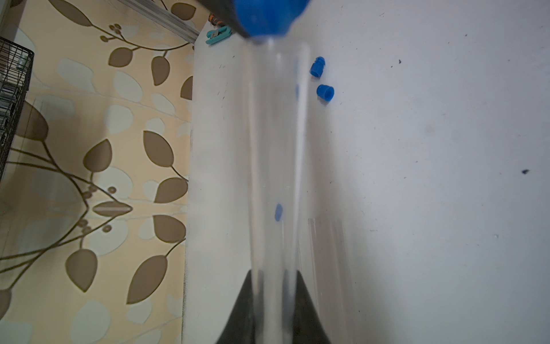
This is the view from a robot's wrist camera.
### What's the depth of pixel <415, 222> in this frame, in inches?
Its depth is about 7 in.

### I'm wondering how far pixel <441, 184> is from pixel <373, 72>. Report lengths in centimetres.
Roughly 12 cm.

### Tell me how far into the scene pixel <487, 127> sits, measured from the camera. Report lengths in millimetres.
It's roughly 142 mm from the lens.

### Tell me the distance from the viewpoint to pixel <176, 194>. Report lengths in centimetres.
Roughly 58 cm.

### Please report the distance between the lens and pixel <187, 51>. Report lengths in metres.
Roughly 0.69 m.

